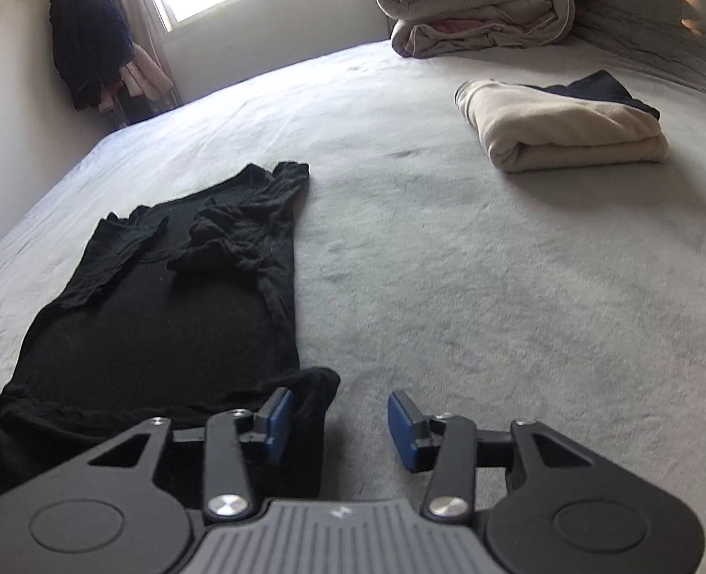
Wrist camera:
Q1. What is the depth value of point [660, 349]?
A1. Around 0.148 metres.

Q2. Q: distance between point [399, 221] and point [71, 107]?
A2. They're about 2.666 metres apart.

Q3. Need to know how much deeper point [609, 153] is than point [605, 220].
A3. I'd say 0.036 metres.

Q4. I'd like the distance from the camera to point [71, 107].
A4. Roughly 1.762 metres from the viewpoint.

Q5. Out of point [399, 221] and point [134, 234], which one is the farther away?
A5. My answer is point [134, 234].

